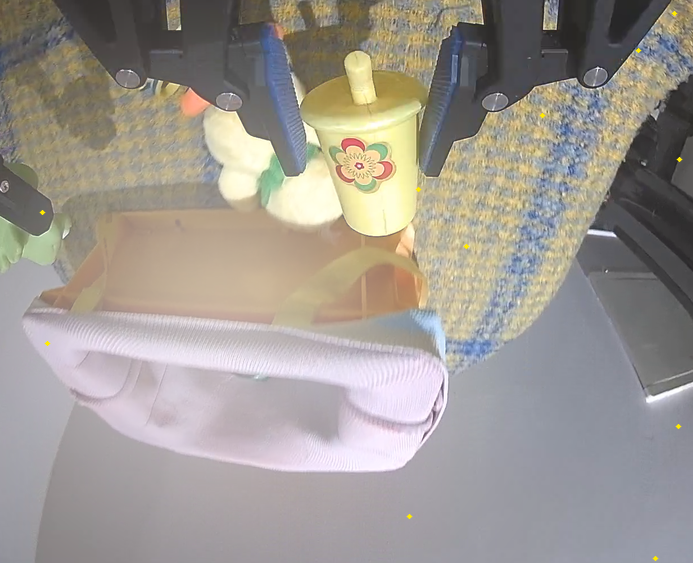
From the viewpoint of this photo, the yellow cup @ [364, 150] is 9.6 cm away.
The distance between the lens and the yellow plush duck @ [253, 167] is 18.5 cm.
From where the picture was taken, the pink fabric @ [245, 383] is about 31.5 cm away.
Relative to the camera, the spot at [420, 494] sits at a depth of 34.3 cm.
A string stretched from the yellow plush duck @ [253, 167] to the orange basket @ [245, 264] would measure 7.7 cm.
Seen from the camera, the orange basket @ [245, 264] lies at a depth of 23.9 cm.
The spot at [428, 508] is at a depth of 32.9 cm.
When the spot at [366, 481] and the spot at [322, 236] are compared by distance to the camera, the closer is the spot at [322, 236].
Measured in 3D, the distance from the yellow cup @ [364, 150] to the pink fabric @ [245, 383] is 27.8 cm.
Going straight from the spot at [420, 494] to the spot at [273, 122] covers 40.3 cm.
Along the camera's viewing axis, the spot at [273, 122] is 8.2 cm out.
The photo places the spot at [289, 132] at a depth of 8.8 cm.
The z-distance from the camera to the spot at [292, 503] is 33.4 cm.
